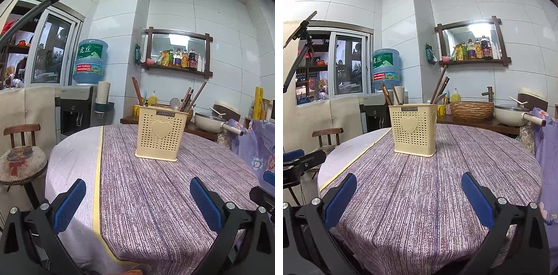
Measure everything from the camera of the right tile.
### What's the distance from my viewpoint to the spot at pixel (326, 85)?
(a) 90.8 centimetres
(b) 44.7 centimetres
(a)

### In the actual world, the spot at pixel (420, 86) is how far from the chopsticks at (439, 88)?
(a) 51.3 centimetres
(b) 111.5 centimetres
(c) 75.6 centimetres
(c)

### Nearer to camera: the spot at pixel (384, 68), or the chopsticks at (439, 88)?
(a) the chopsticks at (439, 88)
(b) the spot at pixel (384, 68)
(a)

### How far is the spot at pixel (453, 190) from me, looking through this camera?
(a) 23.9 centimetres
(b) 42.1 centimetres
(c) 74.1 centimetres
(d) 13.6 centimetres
(a)

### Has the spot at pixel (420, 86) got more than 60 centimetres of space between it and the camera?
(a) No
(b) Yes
(b)

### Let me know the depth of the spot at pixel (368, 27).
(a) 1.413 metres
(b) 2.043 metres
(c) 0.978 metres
(c)

